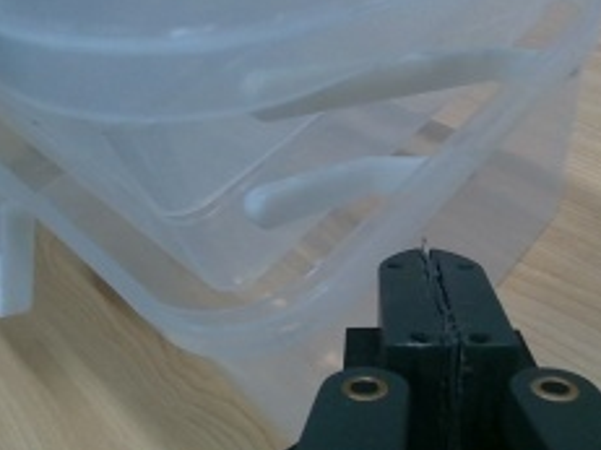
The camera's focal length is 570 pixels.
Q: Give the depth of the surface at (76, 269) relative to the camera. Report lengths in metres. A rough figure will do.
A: 0.31 metres
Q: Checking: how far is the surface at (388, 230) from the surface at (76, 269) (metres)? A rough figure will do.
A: 0.21 metres
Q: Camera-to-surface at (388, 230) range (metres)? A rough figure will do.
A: 0.15 metres
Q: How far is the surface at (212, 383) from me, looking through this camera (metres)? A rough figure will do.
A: 0.24 metres
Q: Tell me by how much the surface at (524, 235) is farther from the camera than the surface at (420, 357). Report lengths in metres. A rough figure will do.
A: 0.15 metres
